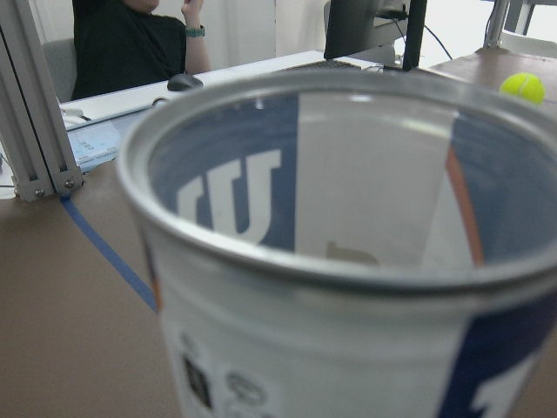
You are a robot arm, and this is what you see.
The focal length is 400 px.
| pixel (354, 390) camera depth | 3.5 inches. |
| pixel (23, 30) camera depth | 15.1 inches. |
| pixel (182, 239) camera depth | 3.3 inches. |
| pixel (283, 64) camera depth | 56.0 inches. |
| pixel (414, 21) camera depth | 39.0 inches. |
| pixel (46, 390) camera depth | 10.2 inches. |
